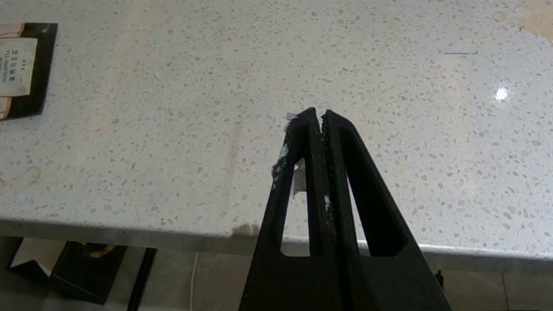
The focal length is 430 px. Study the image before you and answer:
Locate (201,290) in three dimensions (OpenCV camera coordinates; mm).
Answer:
(-190, 341, 1099)

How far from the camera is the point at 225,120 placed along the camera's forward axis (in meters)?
0.292

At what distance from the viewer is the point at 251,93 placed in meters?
0.302

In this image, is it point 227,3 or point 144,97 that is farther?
point 227,3

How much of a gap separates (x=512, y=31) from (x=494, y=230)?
0.168 meters

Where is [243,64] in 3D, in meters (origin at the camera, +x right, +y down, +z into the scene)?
(-0.024, -0.067, 0.315)

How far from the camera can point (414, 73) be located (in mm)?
308

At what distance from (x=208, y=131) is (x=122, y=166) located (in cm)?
6.0

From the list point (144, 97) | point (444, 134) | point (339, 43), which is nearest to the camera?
point (444, 134)

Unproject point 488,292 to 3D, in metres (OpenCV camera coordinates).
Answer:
(0.507, 0.327, 1.026)

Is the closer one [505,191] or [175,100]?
[505,191]

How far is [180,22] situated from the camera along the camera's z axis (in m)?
0.336

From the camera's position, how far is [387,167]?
0.894 ft

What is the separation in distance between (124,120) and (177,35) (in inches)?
3.22

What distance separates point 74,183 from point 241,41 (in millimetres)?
156

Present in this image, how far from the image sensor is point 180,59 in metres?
0.318

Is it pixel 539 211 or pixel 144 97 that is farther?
pixel 144 97

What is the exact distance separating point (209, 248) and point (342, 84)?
0.145m

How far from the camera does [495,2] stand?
0.343m

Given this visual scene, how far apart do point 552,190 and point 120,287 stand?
1.057m

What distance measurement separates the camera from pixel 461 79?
0.304m

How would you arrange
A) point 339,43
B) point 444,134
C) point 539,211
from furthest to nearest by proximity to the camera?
point 339,43 > point 444,134 > point 539,211

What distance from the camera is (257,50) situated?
321mm
